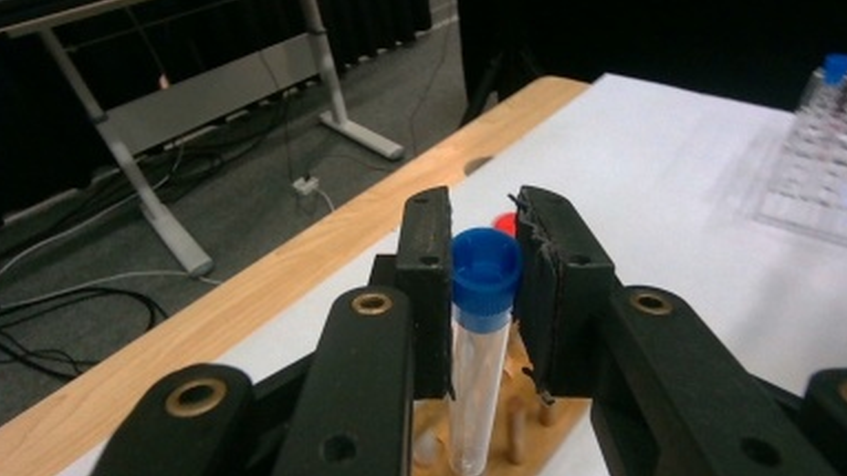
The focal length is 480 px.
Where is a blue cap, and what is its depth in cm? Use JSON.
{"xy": [485, 249], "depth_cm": 9.2}
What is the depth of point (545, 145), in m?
0.538
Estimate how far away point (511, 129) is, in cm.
61.2
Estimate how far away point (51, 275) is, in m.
1.452
